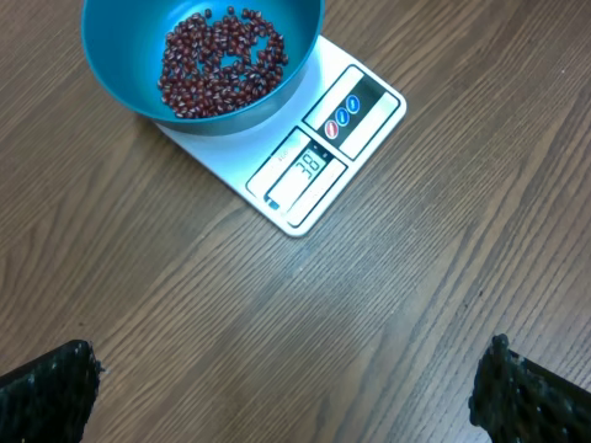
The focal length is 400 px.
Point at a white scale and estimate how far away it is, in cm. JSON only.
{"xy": [288, 164], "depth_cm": 32.7}
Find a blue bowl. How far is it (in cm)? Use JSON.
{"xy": [127, 25], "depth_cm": 30.8}
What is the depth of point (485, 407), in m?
0.09
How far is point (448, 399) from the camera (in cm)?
30.2
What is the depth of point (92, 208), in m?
0.35
